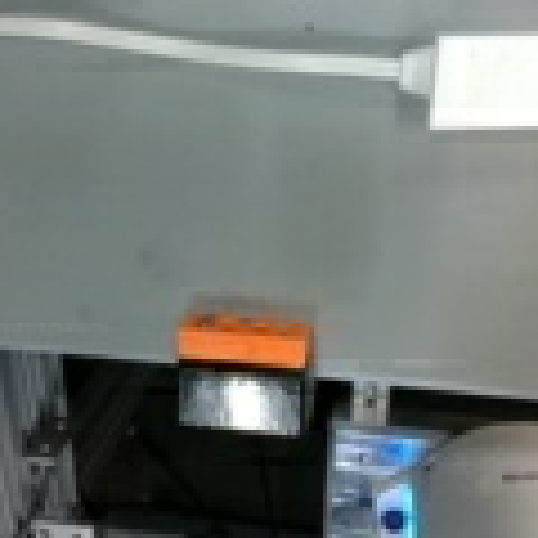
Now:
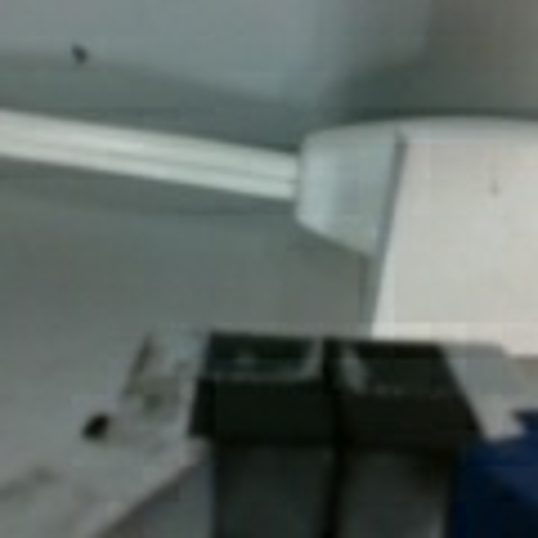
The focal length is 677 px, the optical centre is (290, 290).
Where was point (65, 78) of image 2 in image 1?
[299, 37]
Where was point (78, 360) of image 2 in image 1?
[296, 175]
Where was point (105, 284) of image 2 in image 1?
[310, 133]
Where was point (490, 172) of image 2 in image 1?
[471, 46]
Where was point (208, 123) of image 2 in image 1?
[357, 50]
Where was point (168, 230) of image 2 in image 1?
[339, 104]
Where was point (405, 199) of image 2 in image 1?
[439, 60]
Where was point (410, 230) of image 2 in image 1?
[441, 73]
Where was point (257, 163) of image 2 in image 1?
[380, 62]
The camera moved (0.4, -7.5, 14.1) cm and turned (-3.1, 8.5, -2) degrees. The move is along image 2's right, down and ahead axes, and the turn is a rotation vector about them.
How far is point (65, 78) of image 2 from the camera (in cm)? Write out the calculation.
Match in image 1: (299, 37)
Lens distortion: small
Without the rotation = (299, 37) rotated by (3.1, -8.5, 2) degrees = (207, -9)
Disparity in x = 207 - 65 = 142 px
Pixels from centre = 207 - 290 = -83 px
Depth = (focal length × move right - pixels from centre × move ahead) / disparity = (677 × 0.4 - (-83) × 14.1) / 142 = (270.8 - (-1170.3)) / 142 = 1441.1 / 142 = 10.1 cm
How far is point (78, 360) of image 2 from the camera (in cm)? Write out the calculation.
Match in image 1: (296, 175)
Lens distortion: small
Without the rotation = (296, 175) rotated by (3.1, -8.5, 2) degrees = (199, 134)
Disparity in y = 134 - 360 = -226 px
Pixels from centre = 134 - 290 = -156 px
Depth = (focal length × move down - pixels from centre × move ahead) / disparity = (677 × (-7.5) - (-156) × 14.1) / (-226) = (-5077.5 - (-2199.6)) / (-226) = -2877.9 / (-226) = 12.7 cm
